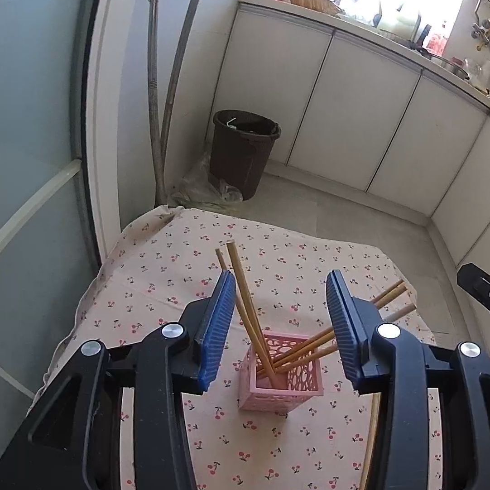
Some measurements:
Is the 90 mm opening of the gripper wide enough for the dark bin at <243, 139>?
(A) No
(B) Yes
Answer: A
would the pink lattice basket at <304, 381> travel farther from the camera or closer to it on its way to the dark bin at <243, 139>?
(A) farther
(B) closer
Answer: A
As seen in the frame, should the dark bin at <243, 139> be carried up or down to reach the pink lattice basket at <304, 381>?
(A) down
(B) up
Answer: A
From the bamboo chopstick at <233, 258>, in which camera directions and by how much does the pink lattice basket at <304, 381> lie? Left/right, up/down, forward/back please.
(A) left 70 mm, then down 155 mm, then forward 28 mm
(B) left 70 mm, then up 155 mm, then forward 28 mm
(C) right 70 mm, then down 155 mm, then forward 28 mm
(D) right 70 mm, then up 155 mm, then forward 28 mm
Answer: C
